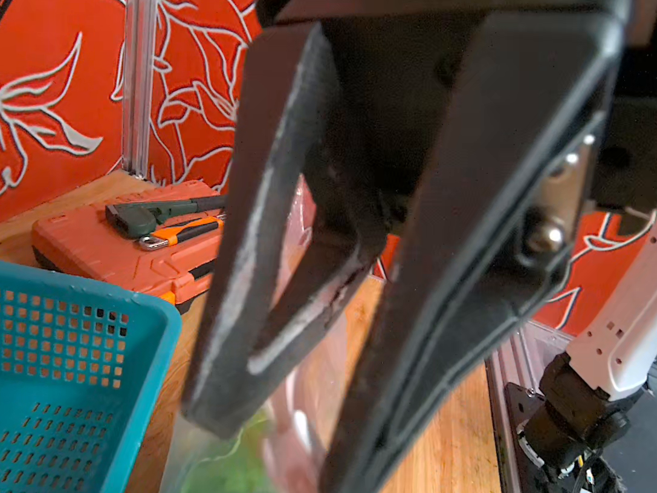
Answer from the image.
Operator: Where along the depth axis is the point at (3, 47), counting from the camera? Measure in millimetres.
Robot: 512
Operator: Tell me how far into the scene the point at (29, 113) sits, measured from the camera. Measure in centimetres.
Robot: 57.3
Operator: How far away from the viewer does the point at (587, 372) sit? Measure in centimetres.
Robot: 42.2
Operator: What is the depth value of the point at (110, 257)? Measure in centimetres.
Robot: 47.7
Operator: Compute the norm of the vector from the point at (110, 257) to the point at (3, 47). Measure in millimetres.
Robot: 281
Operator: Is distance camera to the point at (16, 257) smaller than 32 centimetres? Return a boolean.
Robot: False
